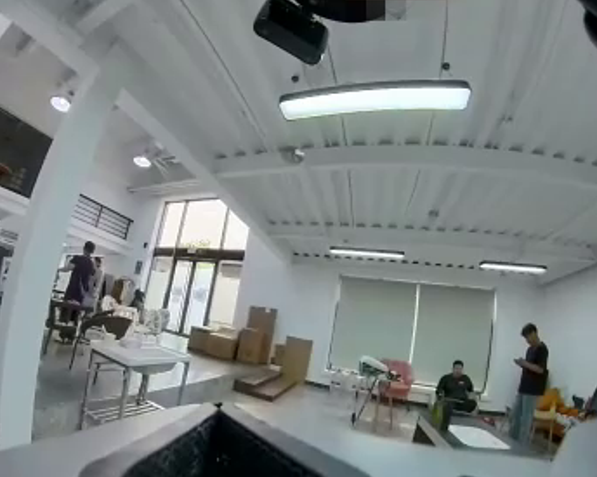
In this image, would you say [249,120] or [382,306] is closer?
[249,120]

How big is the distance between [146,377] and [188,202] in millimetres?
4741

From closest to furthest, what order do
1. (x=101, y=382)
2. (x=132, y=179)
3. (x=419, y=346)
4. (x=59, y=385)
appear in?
(x=59, y=385) → (x=101, y=382) → (x=419, y=346) → (x=132, y=179)

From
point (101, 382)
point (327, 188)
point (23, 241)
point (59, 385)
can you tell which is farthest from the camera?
point (327, 188)

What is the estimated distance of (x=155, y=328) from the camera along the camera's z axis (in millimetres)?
2924

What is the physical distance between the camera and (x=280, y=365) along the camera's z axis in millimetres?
4795

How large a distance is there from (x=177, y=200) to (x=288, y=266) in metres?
3.021

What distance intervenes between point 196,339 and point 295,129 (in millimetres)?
4367

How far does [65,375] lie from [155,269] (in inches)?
164.09

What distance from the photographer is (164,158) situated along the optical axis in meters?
5.414

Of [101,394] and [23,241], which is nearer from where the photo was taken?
[23,241]

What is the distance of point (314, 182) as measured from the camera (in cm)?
315.6

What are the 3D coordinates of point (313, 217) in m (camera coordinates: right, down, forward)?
(0.225, -0.315, 4.088)

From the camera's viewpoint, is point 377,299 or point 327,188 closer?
point 327,188

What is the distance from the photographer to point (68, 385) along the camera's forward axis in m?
1.325

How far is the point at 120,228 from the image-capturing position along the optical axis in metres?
5.453

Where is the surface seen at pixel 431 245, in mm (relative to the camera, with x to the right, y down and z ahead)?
(1975, 66, 3957)

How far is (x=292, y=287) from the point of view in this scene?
5251 millimetres

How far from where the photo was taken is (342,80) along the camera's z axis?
5.985ft

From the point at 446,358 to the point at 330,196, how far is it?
378.7cm

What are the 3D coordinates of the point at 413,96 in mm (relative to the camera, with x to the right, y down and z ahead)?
(698, -821, 1498)

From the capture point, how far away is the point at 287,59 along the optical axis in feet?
5.497

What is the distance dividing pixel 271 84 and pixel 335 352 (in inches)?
181.24
